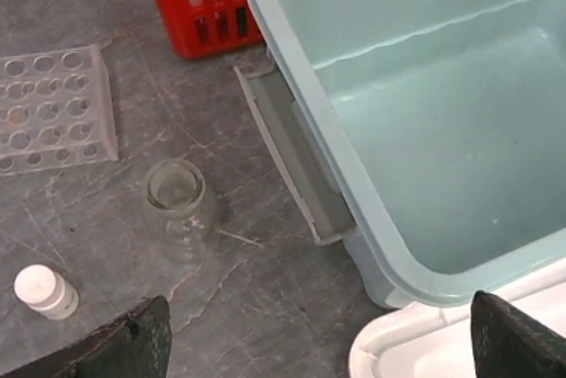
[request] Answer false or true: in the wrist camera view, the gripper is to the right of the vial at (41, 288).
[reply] true
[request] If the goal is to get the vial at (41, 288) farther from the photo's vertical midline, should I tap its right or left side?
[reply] right
